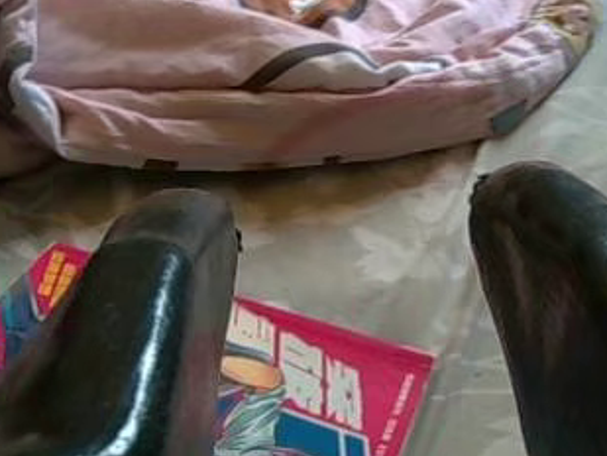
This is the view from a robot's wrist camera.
<question>How much extra distance from the camera does the surface at <554, 67> have compared with the surface at <260, 57> in centimeters? Roughly is fine.</question>
<answer>7 cm</answer>
